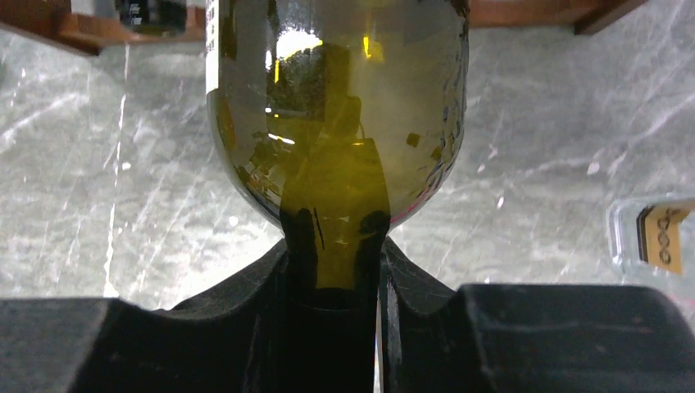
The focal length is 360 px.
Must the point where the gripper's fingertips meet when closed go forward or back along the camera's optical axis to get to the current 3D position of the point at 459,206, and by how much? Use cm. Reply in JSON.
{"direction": "forward", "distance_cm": 14.3}

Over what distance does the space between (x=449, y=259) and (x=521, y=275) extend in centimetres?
6.0

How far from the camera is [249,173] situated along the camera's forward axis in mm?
90

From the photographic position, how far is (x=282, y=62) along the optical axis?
0.077 metres

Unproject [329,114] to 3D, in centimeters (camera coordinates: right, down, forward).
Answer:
(-0.5, -1.8, 7.9)

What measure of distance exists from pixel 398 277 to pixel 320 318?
2.6 centimetres

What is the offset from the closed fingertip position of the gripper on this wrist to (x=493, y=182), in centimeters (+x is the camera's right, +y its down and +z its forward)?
(11.9, -2.8, 13.8)

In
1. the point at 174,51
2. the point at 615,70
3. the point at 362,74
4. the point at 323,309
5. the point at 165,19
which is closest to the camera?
the point at 362,74

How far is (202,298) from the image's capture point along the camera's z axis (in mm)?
80

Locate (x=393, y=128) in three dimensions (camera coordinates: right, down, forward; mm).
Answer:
(9, -15, 82)

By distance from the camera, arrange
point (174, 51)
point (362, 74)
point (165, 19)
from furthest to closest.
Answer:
point (174, 51) > point (165, 19) > point (362, 74)

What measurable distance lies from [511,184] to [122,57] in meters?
0.352

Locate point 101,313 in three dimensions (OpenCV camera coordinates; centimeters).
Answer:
(-2.7, 1.3, 3.8)

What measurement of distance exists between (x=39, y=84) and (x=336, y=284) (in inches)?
15.08

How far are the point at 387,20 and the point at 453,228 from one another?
0.241 metres

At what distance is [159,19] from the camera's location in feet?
0.515

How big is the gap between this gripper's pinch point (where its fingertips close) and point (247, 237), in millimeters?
188

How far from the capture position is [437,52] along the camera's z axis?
81mm

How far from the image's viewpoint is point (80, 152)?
0.325 m

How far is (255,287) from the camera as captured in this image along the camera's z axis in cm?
8.5

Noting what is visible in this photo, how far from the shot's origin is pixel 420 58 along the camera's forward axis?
79mm

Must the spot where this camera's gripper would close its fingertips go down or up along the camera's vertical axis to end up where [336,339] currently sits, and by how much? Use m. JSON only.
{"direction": "down", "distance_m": 0.022}

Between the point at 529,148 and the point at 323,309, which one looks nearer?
the point at 323,309

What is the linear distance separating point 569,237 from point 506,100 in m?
0.122

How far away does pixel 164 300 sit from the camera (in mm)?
329

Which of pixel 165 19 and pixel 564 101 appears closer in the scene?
pixel 165 19

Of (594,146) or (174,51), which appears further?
(174,51)
